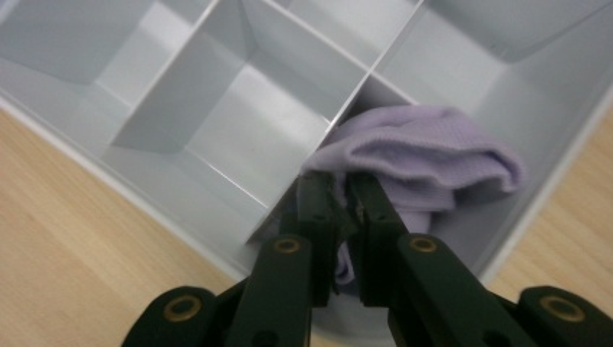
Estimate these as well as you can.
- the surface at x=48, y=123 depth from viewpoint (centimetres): 9.7
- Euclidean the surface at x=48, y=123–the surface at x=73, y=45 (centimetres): 7.3
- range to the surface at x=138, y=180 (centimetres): 10.5
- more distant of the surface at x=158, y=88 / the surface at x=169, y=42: surface at x=169, y=42
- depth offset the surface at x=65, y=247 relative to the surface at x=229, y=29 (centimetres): 3.6
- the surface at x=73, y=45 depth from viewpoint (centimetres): 14.6
